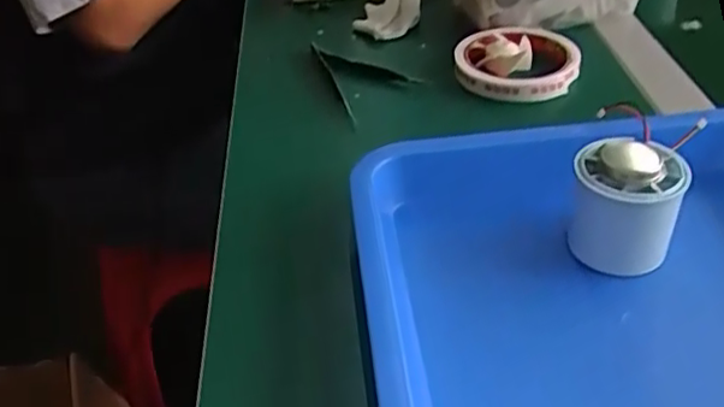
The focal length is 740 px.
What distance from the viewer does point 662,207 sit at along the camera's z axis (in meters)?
0.356

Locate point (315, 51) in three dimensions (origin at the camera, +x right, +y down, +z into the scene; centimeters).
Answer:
(-3.8, -12.3, 59.6)

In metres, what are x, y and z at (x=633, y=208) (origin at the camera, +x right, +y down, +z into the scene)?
(0.132, 0.003, 0.357)

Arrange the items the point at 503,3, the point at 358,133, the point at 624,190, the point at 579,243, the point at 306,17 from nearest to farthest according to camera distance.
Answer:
the point at 624,190 < the point at 579,243 < the point at 358,133 < the point at 503,3 < the point at 306,17

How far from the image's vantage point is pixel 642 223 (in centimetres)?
36.3

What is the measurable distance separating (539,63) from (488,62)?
0.124ft

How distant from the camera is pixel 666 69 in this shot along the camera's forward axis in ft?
2.176

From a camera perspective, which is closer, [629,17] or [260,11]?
[629,17]

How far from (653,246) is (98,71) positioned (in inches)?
25.91

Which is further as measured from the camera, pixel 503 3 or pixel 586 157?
pixel 503 3

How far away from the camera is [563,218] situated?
40.3 cm

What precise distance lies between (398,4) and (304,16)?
86mm

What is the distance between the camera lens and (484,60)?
1.842 ft

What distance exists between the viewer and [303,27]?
25.72 inches

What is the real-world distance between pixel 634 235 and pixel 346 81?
267mm

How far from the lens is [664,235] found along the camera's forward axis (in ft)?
1.223

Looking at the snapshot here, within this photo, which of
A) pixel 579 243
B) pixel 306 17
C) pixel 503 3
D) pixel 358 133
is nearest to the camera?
pixel 579 243

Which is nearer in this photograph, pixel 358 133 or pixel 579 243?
pixel 579 243

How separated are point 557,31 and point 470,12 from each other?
0.075 meters

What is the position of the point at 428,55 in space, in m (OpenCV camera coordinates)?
(0.054, -0.119, 0.594)

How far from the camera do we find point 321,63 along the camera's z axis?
1.935 feet

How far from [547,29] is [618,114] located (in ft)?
0.585

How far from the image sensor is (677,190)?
0.356m
